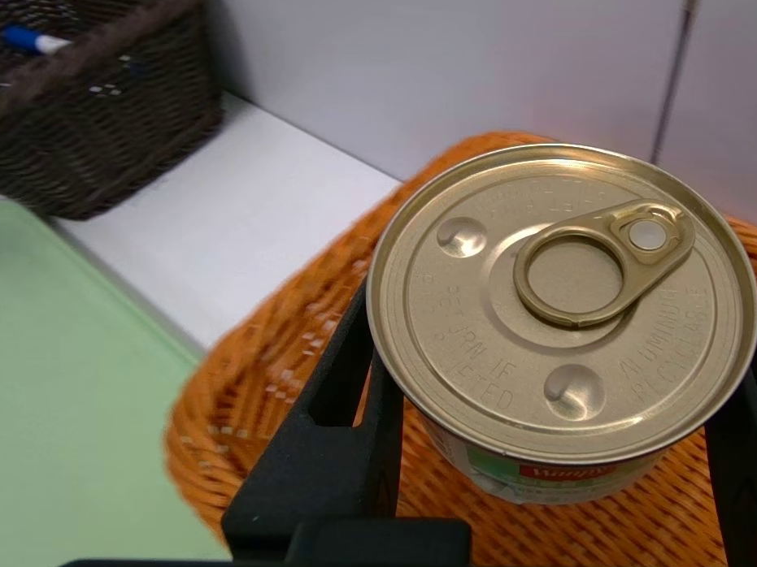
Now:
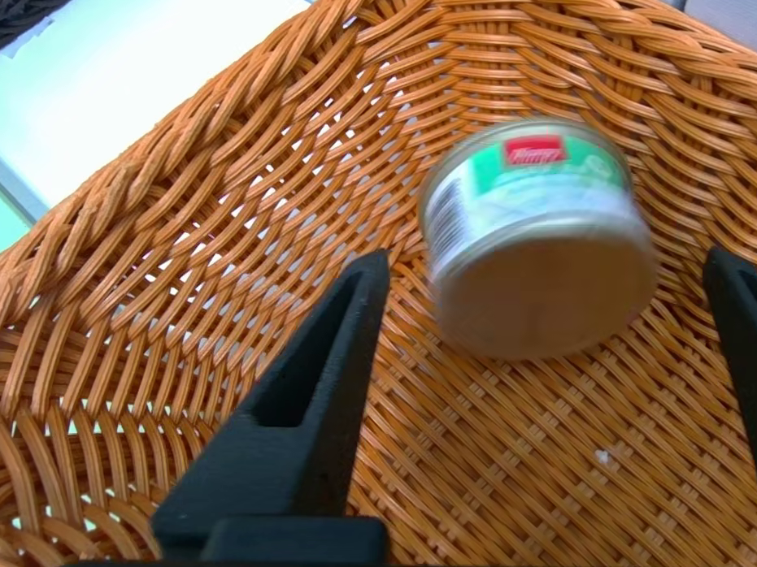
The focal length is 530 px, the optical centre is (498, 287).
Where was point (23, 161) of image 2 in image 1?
[143, 286]
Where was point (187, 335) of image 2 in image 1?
hidden
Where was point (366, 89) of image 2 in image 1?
hidden
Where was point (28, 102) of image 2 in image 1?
[144, 242]
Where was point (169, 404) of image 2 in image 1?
hidden
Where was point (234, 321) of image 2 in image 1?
hidden
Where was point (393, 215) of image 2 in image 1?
hidden
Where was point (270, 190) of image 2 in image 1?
hidden
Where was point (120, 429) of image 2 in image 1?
hidden
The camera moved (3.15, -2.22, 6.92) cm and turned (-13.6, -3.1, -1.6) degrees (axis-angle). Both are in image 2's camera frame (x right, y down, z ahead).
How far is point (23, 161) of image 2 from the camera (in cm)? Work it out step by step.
Same point in image 1: (143, 286)
Lens distortion: small
Without the rotation = (143, 286) rotated by (13.6, 3.1, 1.6) degrees = (175, 150)
Disparity in x = 175 - 23 = 152 px
Pixels from centre = 175 - 498 = -323 px
Depth = (focal length · move right - pixels from centre · move ahead) / disparity = (530 · 3.15 - (-323) · 6.92) / 152 = (1669.5 - (-2235.16)) / 152 = 3904.66 / 152 = 25.7 cm
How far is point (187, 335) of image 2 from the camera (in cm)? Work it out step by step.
Same point in image 1: hidden, so can't triangulate
Depth ≈ 16.0 cm
